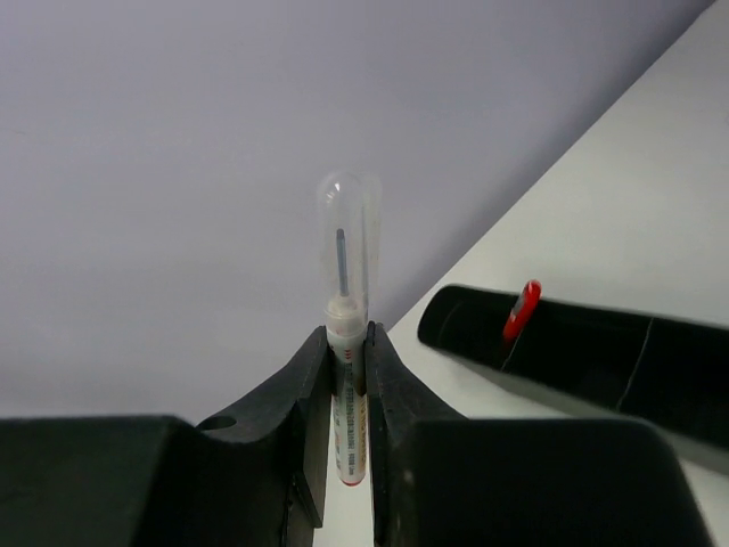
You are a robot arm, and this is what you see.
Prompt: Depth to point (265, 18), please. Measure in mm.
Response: 363 mm

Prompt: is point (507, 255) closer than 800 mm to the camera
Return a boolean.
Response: True

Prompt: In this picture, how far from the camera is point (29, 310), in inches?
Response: 17.7 in

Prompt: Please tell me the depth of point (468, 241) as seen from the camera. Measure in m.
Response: 0.507 m

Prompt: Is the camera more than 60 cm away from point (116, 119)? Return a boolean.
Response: False

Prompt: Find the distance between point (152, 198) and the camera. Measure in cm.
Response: 41.9 cm

